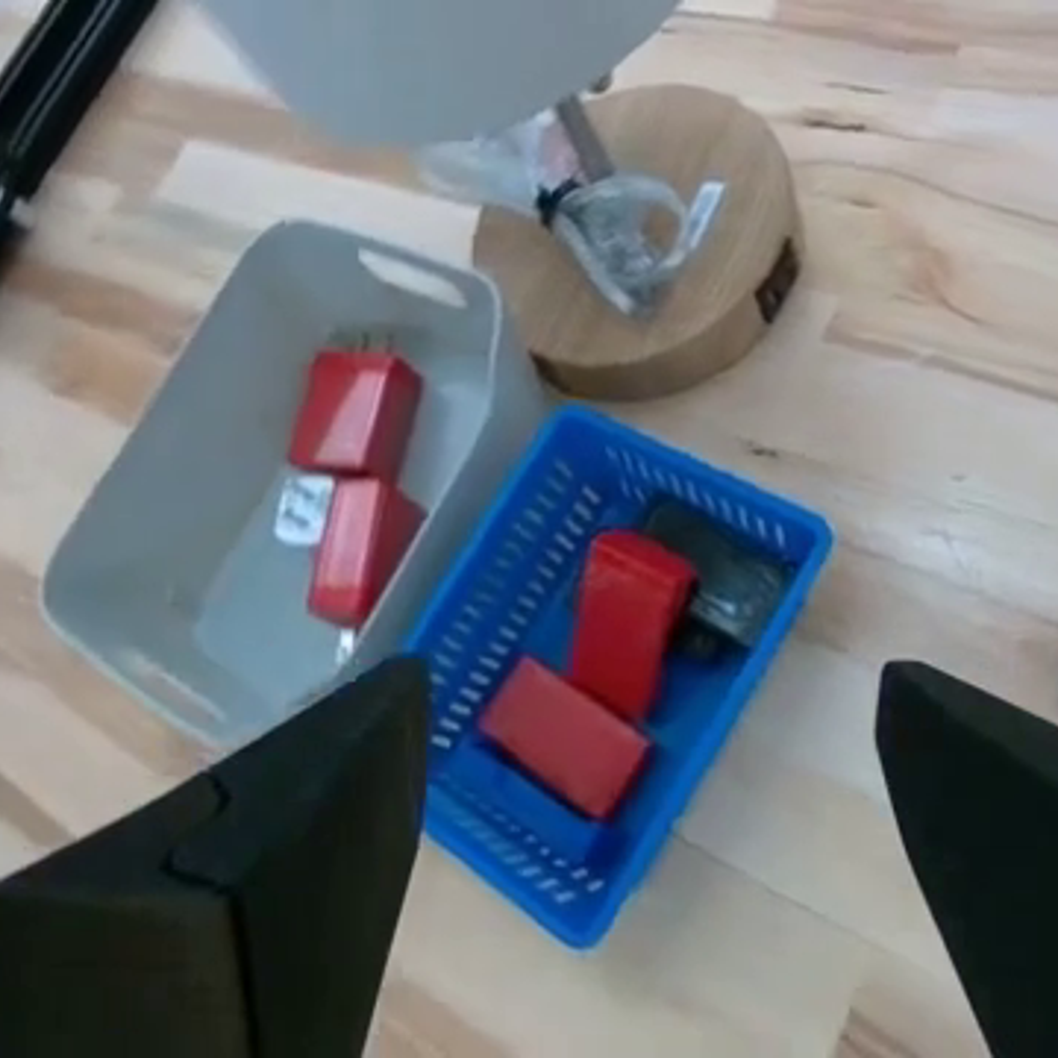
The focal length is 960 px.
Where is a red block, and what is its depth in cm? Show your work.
Position in the image: (551, 724)
Endpoints: (497, 693), (629, 785)
Span in the image = √((629 - 497)² + (785 - 693)²) = 161 px
True span ≈ 6.1 cm
Depth = focal length · true span / span in the image = 960 · 6.1 / 161 = 36.4 cm
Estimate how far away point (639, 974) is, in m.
0.33
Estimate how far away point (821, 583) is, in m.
0.35
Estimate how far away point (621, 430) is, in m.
0.34
